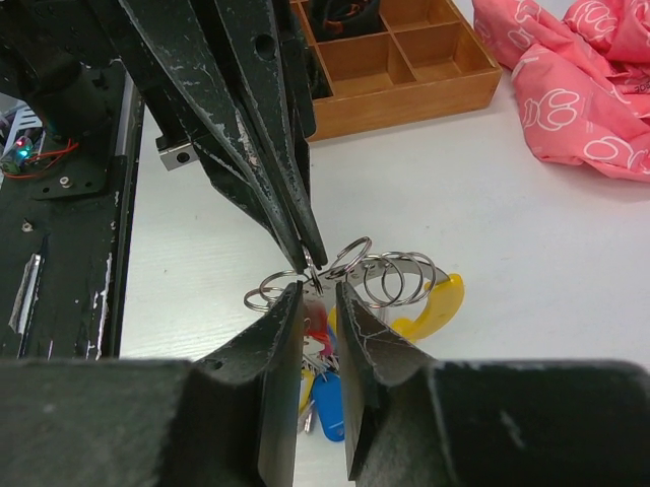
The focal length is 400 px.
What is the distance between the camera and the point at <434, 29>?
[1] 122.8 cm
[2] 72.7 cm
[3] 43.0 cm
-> 3
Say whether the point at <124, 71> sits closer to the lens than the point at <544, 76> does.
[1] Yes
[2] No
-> 2
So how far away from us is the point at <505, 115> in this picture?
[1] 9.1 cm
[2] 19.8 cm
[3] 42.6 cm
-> 3
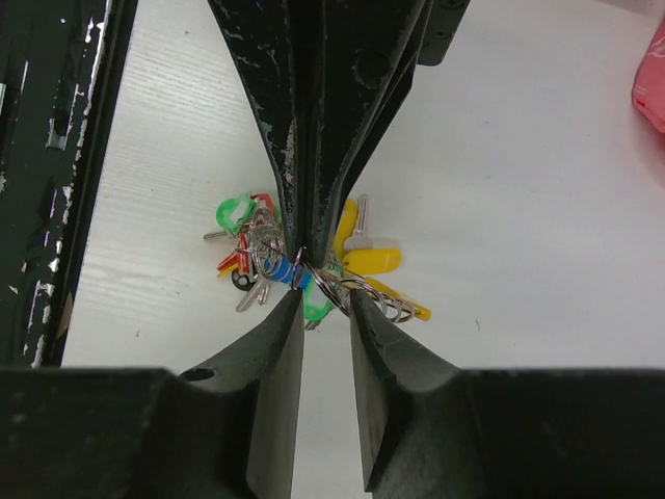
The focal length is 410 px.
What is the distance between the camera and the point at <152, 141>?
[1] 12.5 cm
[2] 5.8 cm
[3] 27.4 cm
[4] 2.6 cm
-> 3
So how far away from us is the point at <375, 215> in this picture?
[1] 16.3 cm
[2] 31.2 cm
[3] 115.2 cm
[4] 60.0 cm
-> 2
